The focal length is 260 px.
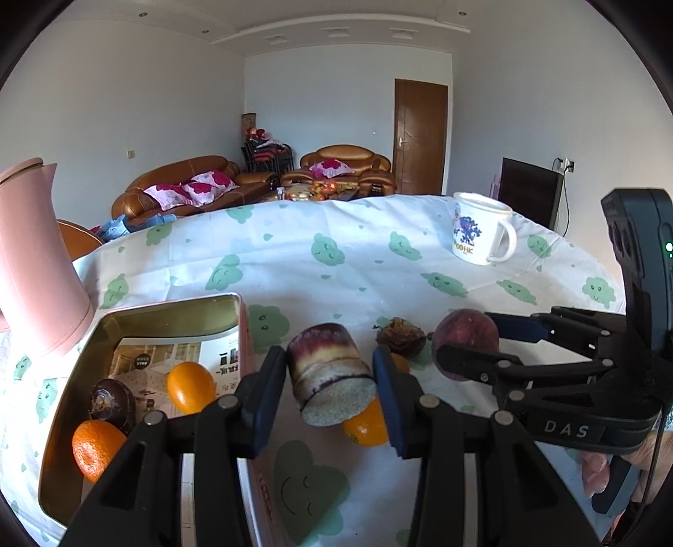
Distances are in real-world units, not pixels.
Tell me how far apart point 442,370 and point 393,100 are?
173.96 inches

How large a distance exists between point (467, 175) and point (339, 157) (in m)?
1.873

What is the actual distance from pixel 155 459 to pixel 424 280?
1.036ft

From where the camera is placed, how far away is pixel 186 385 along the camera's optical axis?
0.141 metres

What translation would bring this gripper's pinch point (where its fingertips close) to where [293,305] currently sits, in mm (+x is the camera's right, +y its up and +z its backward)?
(-37, 16, -135)

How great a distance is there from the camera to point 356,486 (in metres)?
0.117

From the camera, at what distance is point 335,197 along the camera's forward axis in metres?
2.001

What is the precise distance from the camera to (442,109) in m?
3.125

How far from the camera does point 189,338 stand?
0.715 feet

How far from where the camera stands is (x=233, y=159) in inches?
143.33

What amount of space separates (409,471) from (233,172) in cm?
388.2

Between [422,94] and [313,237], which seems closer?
[313,237]

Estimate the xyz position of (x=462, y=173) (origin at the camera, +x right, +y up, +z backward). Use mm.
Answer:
(1912, 1642, -3072)

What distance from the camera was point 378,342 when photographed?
20.6 centimetres

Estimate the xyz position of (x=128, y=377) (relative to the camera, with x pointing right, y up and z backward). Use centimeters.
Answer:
(-18.1, -8.1, -16.9)

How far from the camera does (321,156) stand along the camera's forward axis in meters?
3.542

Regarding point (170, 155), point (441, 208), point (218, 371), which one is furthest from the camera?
point (170, 155)

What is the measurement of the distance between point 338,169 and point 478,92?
2175mm

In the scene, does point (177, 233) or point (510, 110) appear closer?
point (177, 233)

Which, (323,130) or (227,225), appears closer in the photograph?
(227,225)

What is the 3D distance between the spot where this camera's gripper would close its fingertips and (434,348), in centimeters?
7.7

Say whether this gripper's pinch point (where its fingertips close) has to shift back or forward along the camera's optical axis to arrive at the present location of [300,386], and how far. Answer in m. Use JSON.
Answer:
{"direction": "back", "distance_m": 0.029}

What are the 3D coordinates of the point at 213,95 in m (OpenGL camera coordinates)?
(-1.742, 2.893, -2.770)

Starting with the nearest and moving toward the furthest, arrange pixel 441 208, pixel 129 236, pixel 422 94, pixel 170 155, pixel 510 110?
pixel 129 236 < pixel 441 208 < pixel 510 110 < pixel 170 155 < pixel 422 94

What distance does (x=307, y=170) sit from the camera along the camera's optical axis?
330.5 centimetres

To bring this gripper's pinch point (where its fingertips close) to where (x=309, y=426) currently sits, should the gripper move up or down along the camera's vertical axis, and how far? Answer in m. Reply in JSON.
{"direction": "down", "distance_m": 0.058}

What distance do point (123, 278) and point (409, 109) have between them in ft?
14.467
